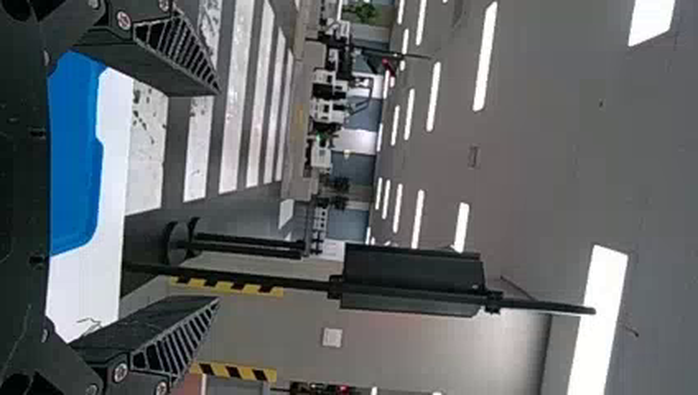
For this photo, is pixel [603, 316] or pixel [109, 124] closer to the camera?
pixel [109, 124]
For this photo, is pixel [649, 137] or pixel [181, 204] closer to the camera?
pixel [649, 137]
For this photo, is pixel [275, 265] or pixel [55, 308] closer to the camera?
pixel [55, 308]
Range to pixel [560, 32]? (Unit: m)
2.88 m
